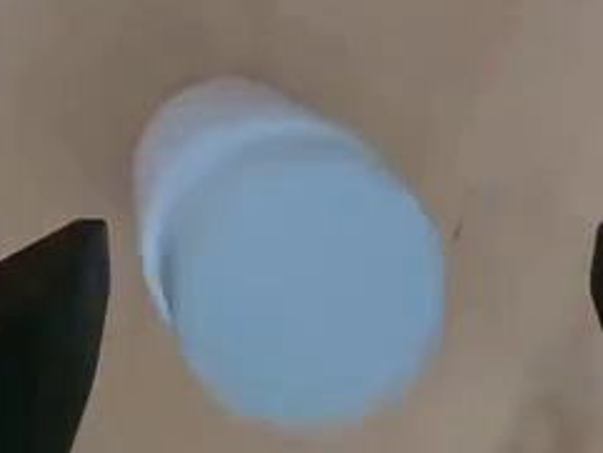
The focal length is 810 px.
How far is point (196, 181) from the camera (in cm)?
11.1
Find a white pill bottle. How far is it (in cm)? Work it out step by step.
Location: (288, 269)
Edges: (163, 320), (401, 177)
Apparent size = √((401 − 163)² + (320 − 177)²) = 278 px
True size ≈ 3.6 cm
Distance from the camera = focal length × true size ÷ apparent size = 810 × 3.6 ÷ 278 = 10.5 cm
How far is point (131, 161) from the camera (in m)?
0.170
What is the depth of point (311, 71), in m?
0.174
